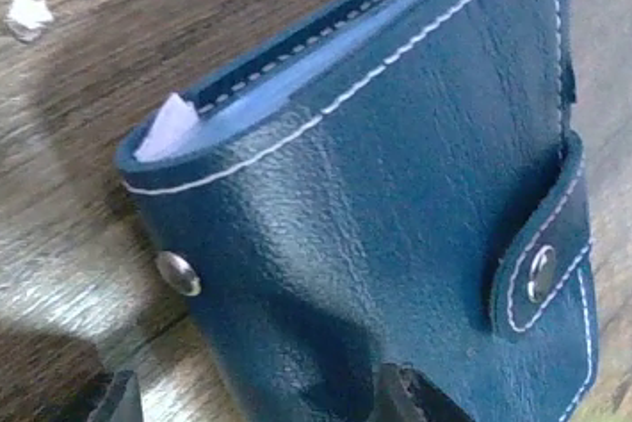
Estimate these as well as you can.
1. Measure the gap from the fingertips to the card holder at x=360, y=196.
The card holder at x=360, y=196 is 1.3 in away.
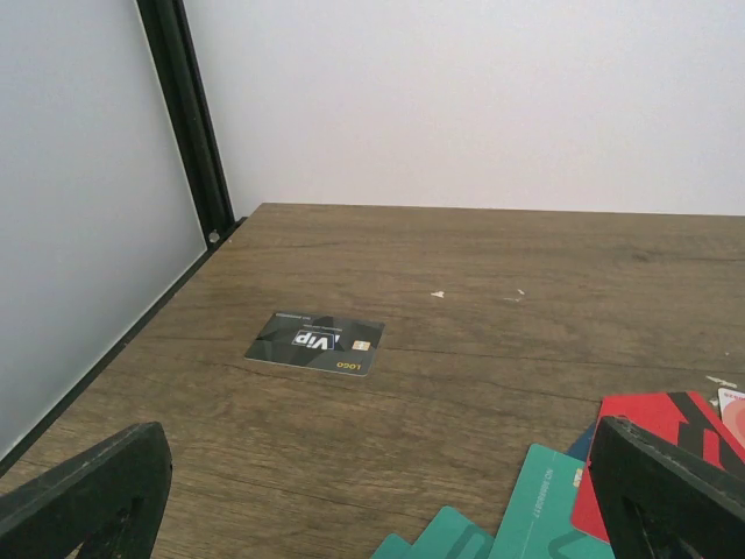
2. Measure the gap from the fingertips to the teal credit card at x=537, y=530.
The teal credit card at x=537, y=530 is 5.7 in away.
